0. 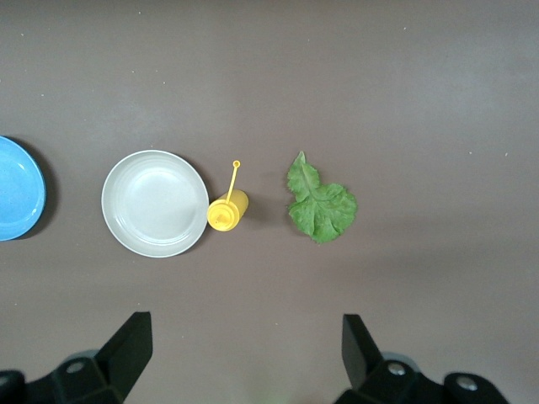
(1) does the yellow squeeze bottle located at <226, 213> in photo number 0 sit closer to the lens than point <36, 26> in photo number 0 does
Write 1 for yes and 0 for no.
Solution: 1
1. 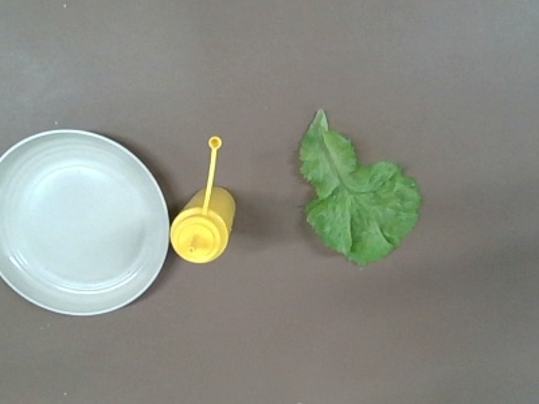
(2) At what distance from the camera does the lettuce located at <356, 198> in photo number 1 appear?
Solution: 560 mm from the camera.
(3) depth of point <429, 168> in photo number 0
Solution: Depth: 595 mm.
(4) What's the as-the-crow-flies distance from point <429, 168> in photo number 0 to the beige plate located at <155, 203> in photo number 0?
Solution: The distance is about 513 mm.
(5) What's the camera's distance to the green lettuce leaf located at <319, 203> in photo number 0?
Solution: 600 mm from the camera.
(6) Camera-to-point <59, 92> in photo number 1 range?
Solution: It's about 542 mm away.
